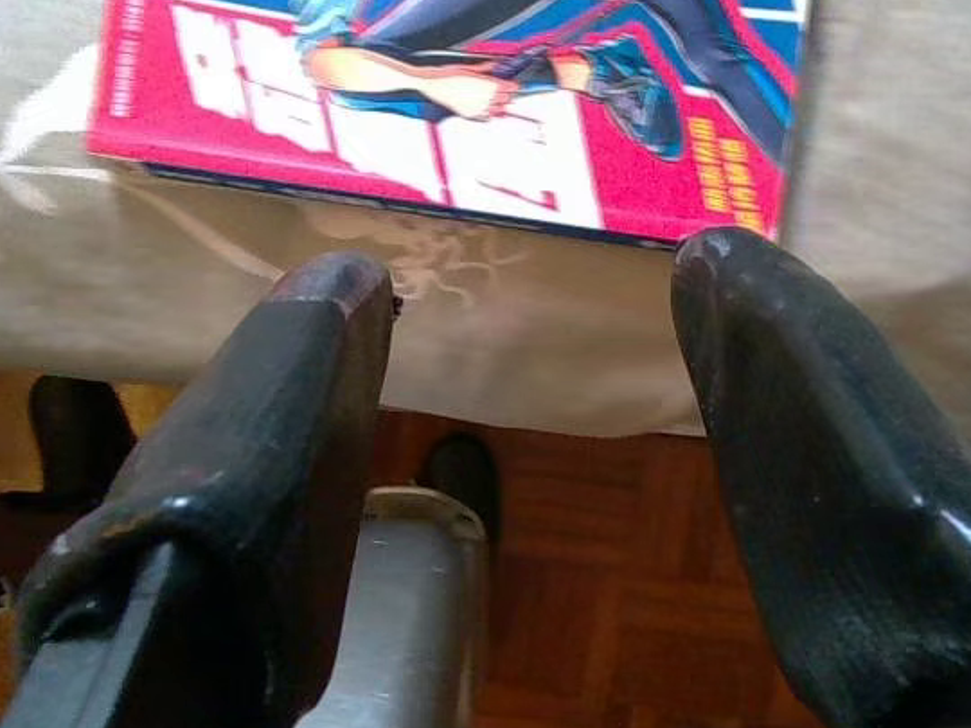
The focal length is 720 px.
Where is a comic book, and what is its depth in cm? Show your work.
Position in the image: (576, 69)
Edge pixels: (101, 73), (795, 73)
Size in the image = 795 - 101 = 694 px
Actual size ≈ 21.5 cm
Depth = focal length * actual size / size in the image = 720 * 21.5 / 694 = 22.3 cm
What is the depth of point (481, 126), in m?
0.222
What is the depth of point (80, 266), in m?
0.251
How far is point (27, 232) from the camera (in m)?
0.246
